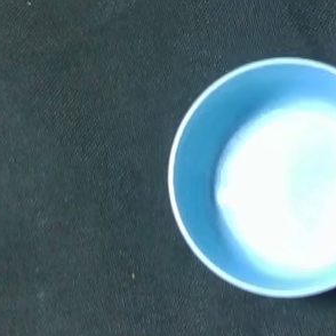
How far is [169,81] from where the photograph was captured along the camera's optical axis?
40.3 cm

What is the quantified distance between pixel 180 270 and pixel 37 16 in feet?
0.571

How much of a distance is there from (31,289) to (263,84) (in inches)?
6.88

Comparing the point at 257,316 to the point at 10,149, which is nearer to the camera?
the point at 257,316

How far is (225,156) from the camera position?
0.386m

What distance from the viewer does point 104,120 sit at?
1.335 ft

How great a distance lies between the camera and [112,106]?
407mm

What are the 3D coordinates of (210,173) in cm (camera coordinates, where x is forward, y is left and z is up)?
(38.3, -2.4, -0.3)

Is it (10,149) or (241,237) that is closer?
(241,237)

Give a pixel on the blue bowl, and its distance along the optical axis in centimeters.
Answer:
[287, 176], 37.9 centimeters

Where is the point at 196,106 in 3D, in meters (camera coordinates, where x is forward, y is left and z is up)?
(0.341, -0.014, 0.030)

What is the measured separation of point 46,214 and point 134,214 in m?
0.051

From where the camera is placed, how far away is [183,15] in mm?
406

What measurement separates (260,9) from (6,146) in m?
0.169

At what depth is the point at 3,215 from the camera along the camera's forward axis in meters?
0.410

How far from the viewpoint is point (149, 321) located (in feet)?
1.272

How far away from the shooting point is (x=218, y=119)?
369 millimetres
